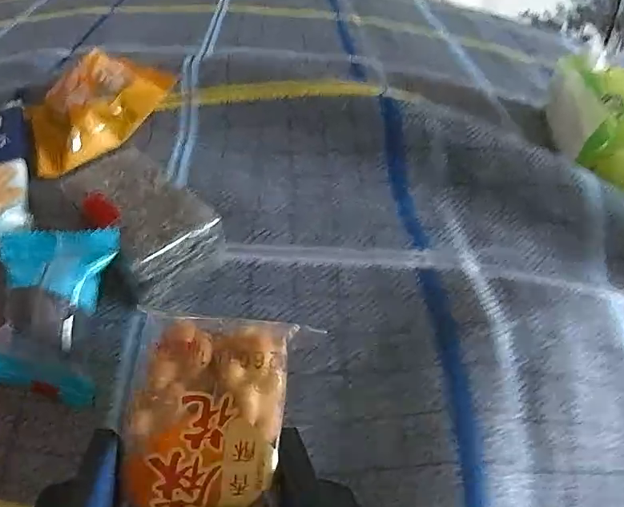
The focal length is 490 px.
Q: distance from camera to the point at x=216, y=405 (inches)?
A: 3.9 inches
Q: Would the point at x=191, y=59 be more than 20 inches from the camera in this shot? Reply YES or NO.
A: NO
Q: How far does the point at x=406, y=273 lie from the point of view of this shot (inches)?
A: 8.1 inches
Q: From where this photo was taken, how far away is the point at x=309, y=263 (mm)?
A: 202 millimeters
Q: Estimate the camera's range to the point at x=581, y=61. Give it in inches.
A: 10.9 inches
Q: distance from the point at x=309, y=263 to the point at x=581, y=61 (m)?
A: 0.241 meters
